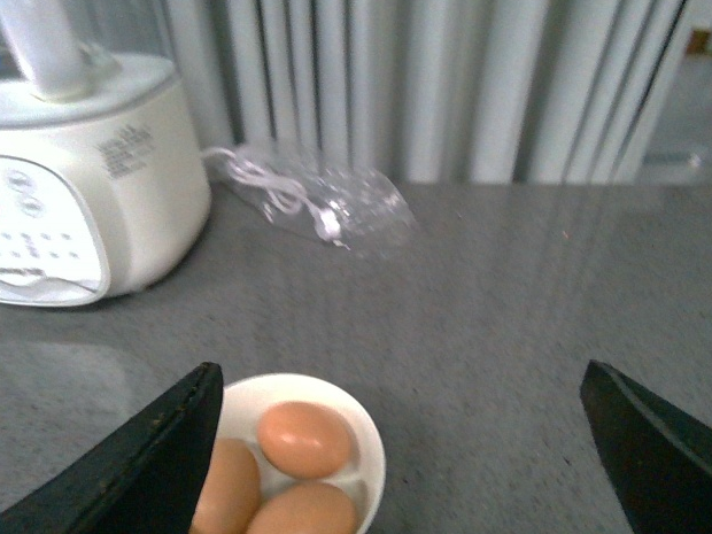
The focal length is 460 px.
Question: Am I right that the point at (x=302, y=235) is closer to the camera than the point at (x=120, y=253), or not? (Y/N)
Answer: N.

Question: Am I right that the point at (x=601, y=432) is closer to the camera than the point at (x=489, y=207), or not? (Y/N)
Answer: Y.

Question: Am I right that the point at (x=45, y=285) is closer to the camera than the point at (x=51, y=484), or not? (Y/N)
Answer: N.

Question: Tell me the distance from the camera to the point at (x=690, y=325). Roughly is fine. Tell me briefly.
Answer: Its depth is about 39cm.

Question: Give the 3D distance separating the point at (x=690, y=325) and the point at (x=489, y=207). Roughly is fine. Tell me briefly.
Answer: Straight line: 25cm.

